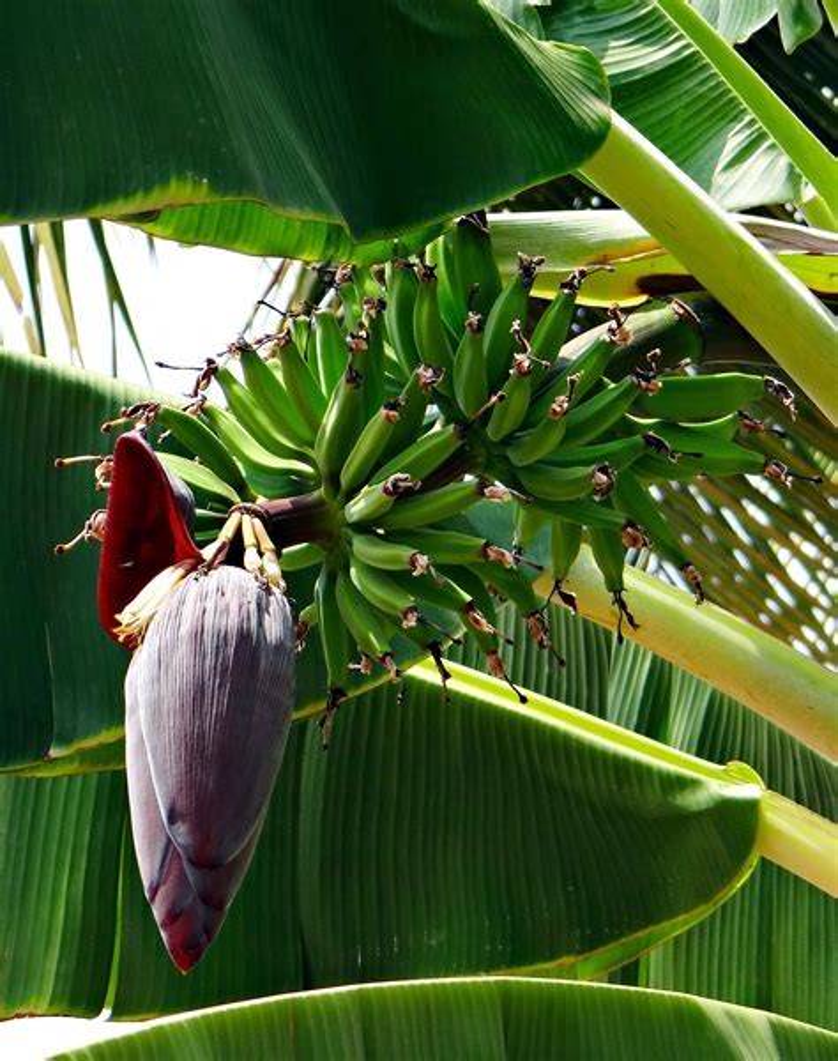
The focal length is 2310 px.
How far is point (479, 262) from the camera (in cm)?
173.8
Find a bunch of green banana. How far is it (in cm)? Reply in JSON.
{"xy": [451, 446], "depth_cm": 163.9}
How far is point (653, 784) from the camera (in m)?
2.174
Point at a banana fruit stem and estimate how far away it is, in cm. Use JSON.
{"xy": [299, 520], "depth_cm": 158.7}
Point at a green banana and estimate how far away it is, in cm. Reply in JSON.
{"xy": [709, 395], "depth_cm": 173.2}
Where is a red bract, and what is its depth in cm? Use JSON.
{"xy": [138, 527], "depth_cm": 141.8}
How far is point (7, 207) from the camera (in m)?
1.413
